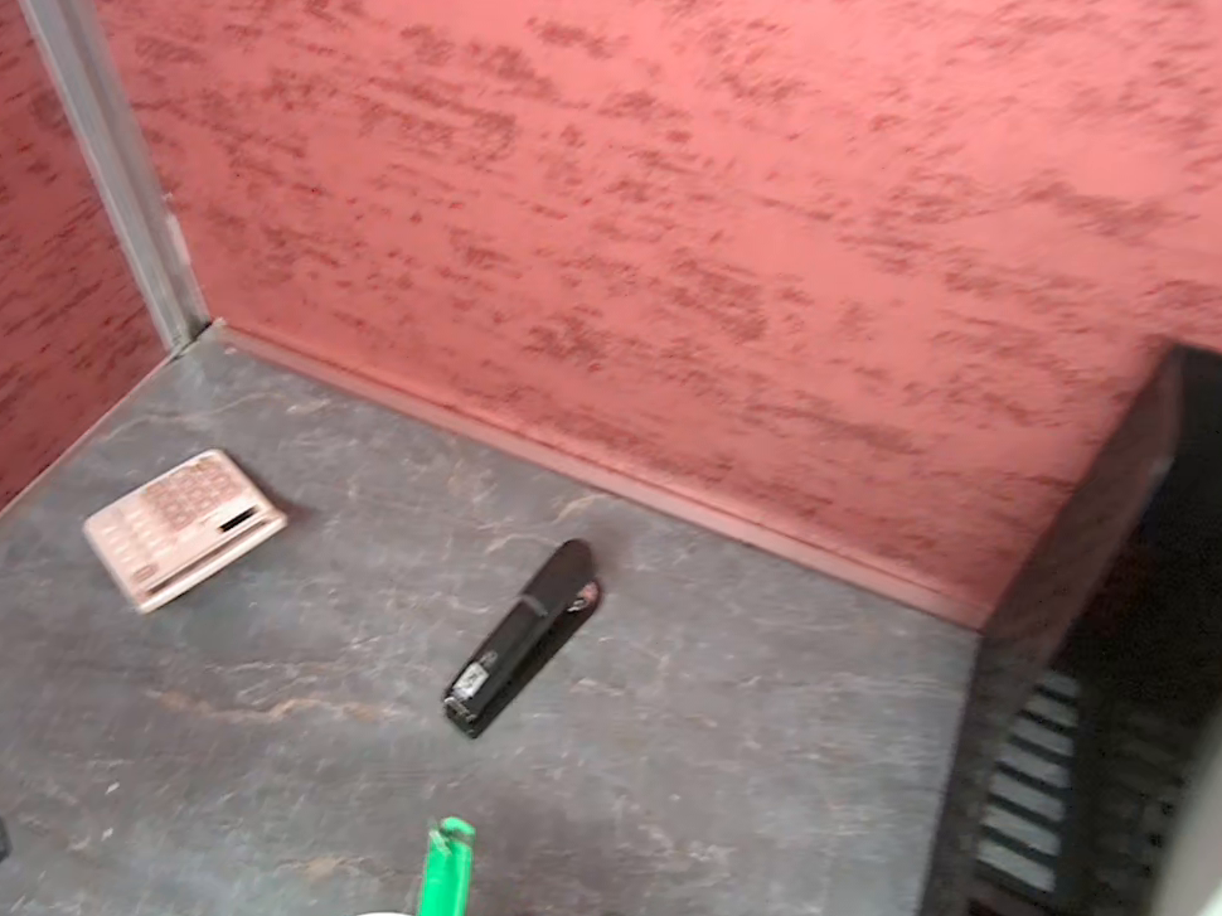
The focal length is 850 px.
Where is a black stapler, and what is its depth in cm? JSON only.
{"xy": [556, 604], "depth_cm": 60.9}
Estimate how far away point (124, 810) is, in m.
0.564
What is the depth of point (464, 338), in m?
0.741
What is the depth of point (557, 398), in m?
0.739
